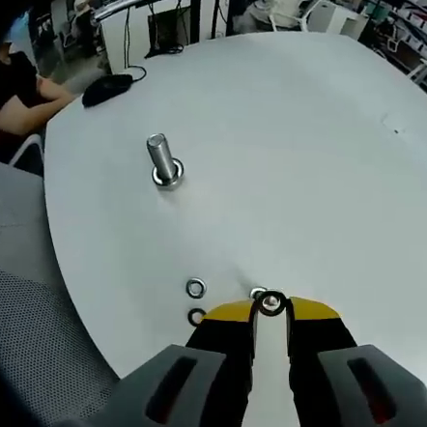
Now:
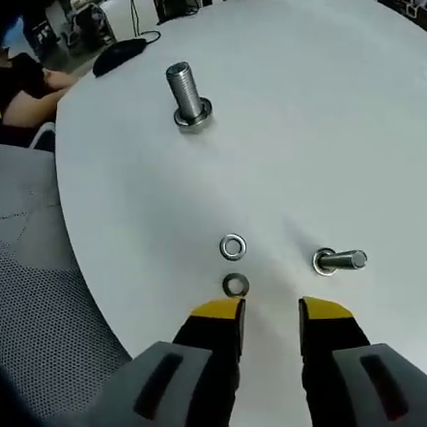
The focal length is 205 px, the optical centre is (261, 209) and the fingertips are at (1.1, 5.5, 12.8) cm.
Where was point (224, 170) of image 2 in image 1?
[192, 225]
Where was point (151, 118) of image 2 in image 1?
[130, 169]
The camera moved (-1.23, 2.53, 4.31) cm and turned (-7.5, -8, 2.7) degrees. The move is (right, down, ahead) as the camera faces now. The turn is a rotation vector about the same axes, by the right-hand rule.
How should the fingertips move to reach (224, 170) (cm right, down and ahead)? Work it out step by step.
In image 1: (192, 225)
Lens distortion: too large to triangulate
Depth by eye ≈ 16.9 cm
Right of the camera = (x - centre x) * depth / focal length = (224 - 261) * 16.9 / 205 = -3.1 cm
Down from the camera = (y - centre y) * depth / focal length = (170 - 209) * 16.9 / 205 = -3.2 cm
Offset = (right, down, depth) - fingertips = (-3.1, -3.2, 16.9) - (1.1, 5.5, 12.8) = (-4.2, -8.7, 4.1) cm
If I closed now, would that point be between the fingertips? no
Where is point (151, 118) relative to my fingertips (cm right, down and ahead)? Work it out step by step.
In image 1: (130, 169)
Lens distortion: too large to triangulate
Depth by eye ≈ 18.5 cm
Right of the camera ≈ -12.1 cm
Down from the camera ≈ -10.1 cm
Offset = (right, down, depth) - fingertips = (-12.1, -10.1, 18.5) - (1.1, 5.5, 12.8) = (-13.2, -15.6, 5.7) cm
If I closed now, would that point be between the fingertips? no
